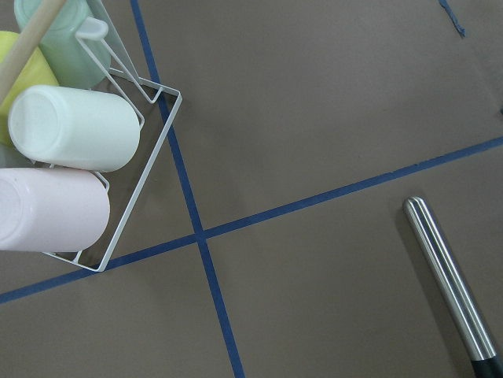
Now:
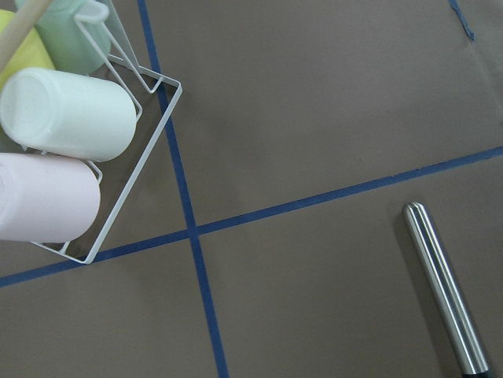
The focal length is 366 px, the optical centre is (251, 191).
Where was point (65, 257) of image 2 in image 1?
[78, 266]
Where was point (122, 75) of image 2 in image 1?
[123, 86]
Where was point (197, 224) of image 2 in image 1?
[204, 228]
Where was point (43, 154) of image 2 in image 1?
[51, 167]
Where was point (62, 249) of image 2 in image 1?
[75, 258]
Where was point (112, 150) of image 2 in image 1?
[119, 161]
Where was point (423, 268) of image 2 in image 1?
[426, 260]
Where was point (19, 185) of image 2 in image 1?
[32, 198]
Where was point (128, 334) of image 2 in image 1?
[142, 338]
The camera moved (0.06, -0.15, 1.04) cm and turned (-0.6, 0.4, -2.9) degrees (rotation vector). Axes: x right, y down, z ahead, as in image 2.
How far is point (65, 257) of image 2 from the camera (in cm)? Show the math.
Match in image 1: (78, 266)
Lens distortion: small
Without the rotation = (78, 266) rotated by (0.6, -0.4, 2.9) degrees = (72, 253)
Shift in x = 72 - 65 = 7 px, too small to triangulate
Depth by eye ≈ 38.2 cm
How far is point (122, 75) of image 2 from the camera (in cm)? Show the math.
Match in image 1: (123, 86)
Lens distortion: small
Without the rotation = (123, 86) rotated by (0.6, -0.4, 2.9) degrees = (125, 75)
Shift in x = 125 - 122 = 3 px, too small to triangulate
Depth by eye ≈ 43.7 cm
